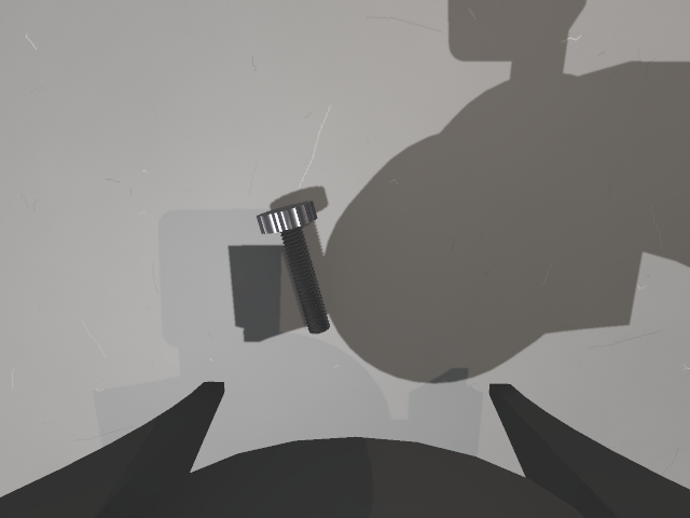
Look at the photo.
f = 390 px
[INFO] camera depth of the surface at (666, 106): 12.6 centimeters
[INFO] closer: the bolt @ (299, 258) or the surface at (33, 318): the bolt @ (299, 258)
[INFO] Euclidean distance the surface at (21, 39) to the bolt @ (299, 258): 11.4 centimeters
[INFO] the surface at (21, 39) range from camera: 12.5 centimeters
[INFO] depth reading for the surface at (275, 387): 15.5 centimeters
